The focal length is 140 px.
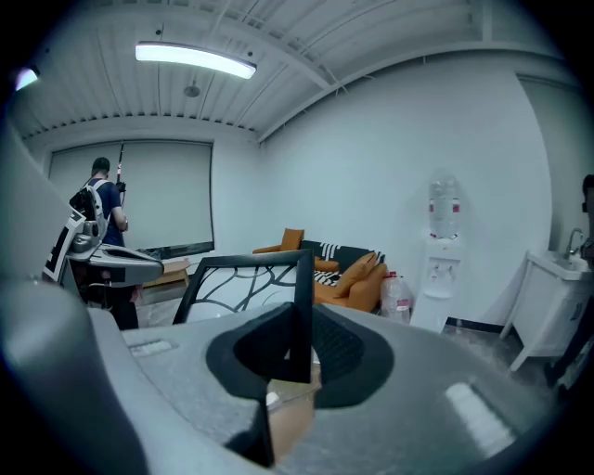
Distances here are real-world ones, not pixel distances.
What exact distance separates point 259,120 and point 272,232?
2.411 metres

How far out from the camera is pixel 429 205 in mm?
1144

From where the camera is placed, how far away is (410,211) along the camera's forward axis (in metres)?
1.384

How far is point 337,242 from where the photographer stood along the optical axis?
2.042m

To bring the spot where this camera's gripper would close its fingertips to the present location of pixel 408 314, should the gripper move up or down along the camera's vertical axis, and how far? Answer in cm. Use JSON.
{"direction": "down", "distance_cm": 81.2}

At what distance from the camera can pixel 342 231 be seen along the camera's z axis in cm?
199.8

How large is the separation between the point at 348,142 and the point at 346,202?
0.969 m

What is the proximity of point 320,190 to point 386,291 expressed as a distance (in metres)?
1.732

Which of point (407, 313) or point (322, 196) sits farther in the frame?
point (322, 196)

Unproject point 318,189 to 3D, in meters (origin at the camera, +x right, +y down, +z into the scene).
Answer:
(0.315, -0.719, 2.275)

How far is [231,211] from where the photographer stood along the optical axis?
2723mm

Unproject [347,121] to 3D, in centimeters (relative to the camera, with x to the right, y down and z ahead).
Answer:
(77.2, -181.3, 186.9)

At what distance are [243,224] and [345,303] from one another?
99.77 inches

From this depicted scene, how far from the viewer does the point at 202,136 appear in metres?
2.080

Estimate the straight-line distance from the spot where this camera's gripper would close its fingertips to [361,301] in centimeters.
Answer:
122.4

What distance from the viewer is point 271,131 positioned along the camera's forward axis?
2673mm

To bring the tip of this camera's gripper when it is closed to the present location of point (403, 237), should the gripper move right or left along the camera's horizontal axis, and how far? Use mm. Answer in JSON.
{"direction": "right", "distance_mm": 1221}

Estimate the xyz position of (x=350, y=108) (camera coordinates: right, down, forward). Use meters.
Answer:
(0.818, -2.027, 1.770)

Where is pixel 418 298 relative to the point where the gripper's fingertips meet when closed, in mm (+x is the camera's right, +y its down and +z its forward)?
(1163, 587, 961)

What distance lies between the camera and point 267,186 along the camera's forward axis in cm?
320.0

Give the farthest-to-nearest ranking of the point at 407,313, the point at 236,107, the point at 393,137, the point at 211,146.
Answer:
the point at 211,146 → the point at 236,107 → the point at 393,137 → the point at 407,313

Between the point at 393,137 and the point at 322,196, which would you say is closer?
the point at 393,137

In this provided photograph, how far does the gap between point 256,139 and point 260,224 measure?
2.002m

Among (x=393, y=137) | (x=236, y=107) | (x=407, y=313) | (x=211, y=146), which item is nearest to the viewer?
(x=407, y=313)

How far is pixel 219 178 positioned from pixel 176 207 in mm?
979

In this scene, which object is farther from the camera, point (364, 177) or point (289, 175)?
point (289, 175)

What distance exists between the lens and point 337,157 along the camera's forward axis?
203.6 cm
